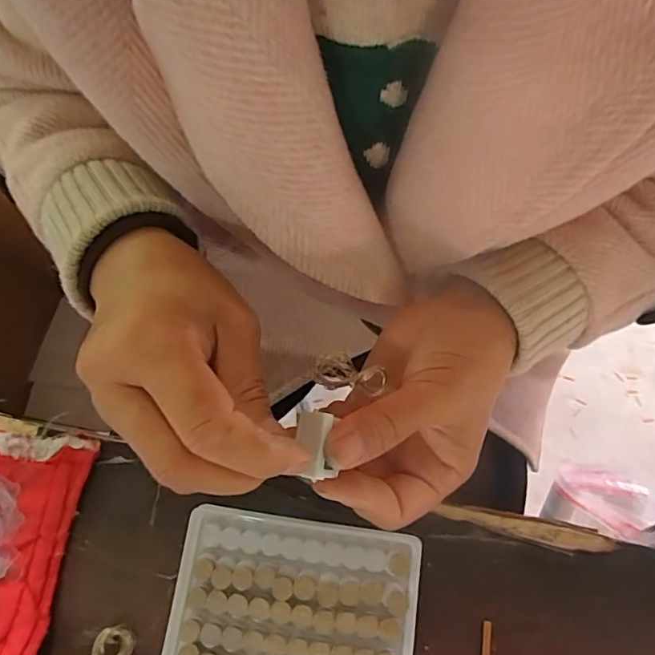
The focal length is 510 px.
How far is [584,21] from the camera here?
0.581 feet

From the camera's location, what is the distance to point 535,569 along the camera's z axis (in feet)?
0.936

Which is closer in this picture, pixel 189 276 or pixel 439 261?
pixel 189 276

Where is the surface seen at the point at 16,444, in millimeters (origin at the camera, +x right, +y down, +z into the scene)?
(-193, 73, 328)

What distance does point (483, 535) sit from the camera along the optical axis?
0.293 meters

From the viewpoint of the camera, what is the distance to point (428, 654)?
0.280 metres

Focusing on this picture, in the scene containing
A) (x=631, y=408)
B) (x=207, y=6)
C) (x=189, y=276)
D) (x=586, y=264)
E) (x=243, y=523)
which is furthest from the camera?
(x=631, y=408)

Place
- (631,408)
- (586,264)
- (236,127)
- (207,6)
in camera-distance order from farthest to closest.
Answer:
(631,408), (586,264), (236,127), (207,6)

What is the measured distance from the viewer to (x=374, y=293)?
26.7 centimetres

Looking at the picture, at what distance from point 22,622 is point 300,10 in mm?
338

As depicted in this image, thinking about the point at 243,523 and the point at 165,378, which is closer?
the point at 165,378

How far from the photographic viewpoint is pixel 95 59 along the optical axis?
210 mm

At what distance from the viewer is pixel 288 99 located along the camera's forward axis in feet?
0.629

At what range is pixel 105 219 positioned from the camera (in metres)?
0.242

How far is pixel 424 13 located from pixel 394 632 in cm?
29.0

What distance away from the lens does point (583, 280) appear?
0.868 ft

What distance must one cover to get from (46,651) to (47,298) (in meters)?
0.936

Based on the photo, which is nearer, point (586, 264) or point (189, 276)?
point (189, 276)

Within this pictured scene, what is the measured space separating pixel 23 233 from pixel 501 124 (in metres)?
1.067

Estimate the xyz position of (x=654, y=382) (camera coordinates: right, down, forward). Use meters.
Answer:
(0.662, 0.110, 1.013)

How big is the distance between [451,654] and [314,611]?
3.17 inches

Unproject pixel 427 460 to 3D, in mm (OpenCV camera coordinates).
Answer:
(47, 62, 239)

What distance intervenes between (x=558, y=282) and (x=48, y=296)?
1.093 meters
